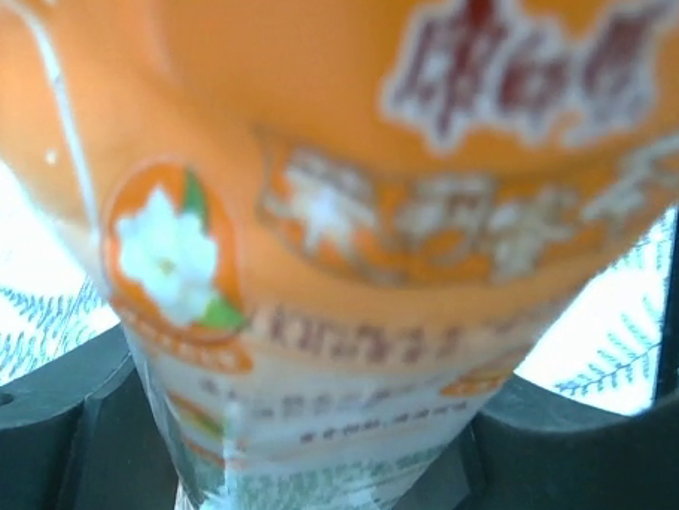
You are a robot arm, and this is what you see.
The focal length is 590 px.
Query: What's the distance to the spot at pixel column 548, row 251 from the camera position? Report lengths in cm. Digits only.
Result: 5.0
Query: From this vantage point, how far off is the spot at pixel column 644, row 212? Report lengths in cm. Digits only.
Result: 5.1
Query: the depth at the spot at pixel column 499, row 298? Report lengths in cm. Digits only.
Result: 5.3
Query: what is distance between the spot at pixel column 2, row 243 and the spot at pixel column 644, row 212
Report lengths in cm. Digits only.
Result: 21.0
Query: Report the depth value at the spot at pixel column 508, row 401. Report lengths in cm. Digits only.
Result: 8.3
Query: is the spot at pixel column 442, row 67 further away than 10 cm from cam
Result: no
